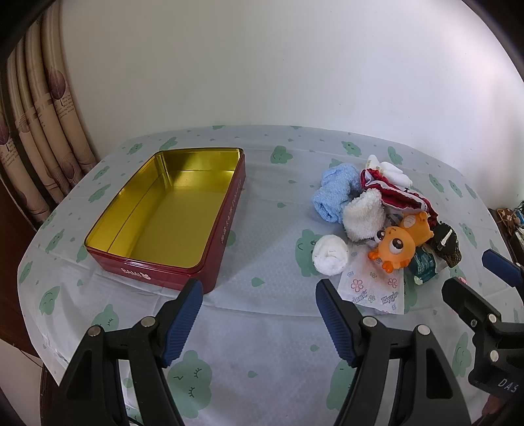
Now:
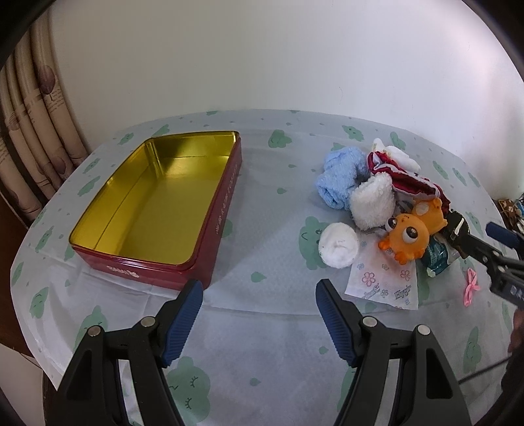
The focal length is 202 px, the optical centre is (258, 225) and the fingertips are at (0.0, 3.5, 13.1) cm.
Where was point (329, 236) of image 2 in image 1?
[322, 246]
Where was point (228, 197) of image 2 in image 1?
[233, 210]
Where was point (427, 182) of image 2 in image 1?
[414, 197]
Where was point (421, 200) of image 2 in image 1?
[409, 214]
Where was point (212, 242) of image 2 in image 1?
[217, 250]
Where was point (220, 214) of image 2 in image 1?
[225, 225]
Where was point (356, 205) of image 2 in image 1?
[347, 219]
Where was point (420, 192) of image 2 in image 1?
[407, 206]
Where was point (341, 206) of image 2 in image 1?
[335, 220]
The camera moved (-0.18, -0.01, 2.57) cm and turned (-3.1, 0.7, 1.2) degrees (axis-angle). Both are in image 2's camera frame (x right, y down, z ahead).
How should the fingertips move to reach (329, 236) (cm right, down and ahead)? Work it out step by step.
Same point in image 1: (322, 246)
Lens distortion: small
Corrected for the turn = (322, 246) rotated by (3.1, -0.7, -1.2) degrees = (319, 234)
Shift in x = 319 - 329 = -10 px
Pixels from centre = 319 - 258 = 61 px
Depth = (focal length * move right - pixels from centre * move ahead) / shift = (202 * (-0.18) - 61 * 2.57) / (-10) = (-36.36 - 156.77) / (-10) = -193.13 / (-10) = 19.3 cm
Right of the camera ≈ 7.1 cm
Down from the camera ≈ 1.0 cm
Offset = (right, down, depth) - fingertips = (7.1, 1.0, 19.3) - (0.0, 3.5, 13.1) = (7.1, -2.5, 6.2) cm
Would the fingertips close on that exact spot? no
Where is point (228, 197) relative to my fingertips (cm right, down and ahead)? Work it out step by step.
Same point in image 1: (233, 210)
Lens distortion: small
Corrected for the turn = (233, 210) rotated by (3.1, -0.7, -1.2) degrees = (230, 199)
Shift in x = 230 - 228 = 2 px, too small to triangulate
Depth by eye ≈ 24.5 cm
Right of the camera = (x - centre x) * depth / focal length = (228 - 258) * 24.5 / 202 = -3.6 cm
Down from the camera = (y - centre y) * depth / focal length = (197 - 225) * 24.5 / 202 = -3.4 cm
Offset = (right, down, depth) - fingertips = (-3.6, -3.4, 24.5) - (0.0, 3.5, 13.1) = (-3.6, -6.9, 11.4) cm
Would the fingertips close on that exact spot? no
